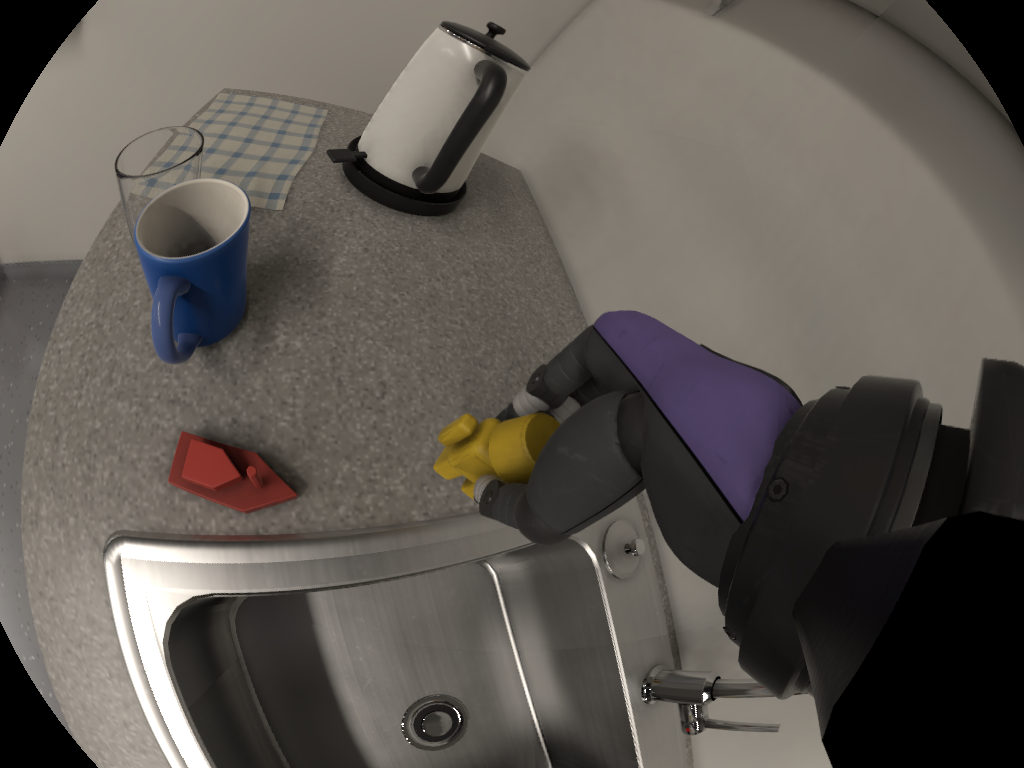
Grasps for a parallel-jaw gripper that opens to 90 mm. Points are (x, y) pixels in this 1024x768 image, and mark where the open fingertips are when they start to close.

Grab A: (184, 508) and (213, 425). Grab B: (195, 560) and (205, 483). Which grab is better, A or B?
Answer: A

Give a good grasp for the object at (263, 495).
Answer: [[155, 485], [287, 457]]

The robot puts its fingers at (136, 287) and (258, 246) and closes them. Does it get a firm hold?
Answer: Yes

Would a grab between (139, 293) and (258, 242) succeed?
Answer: Yes

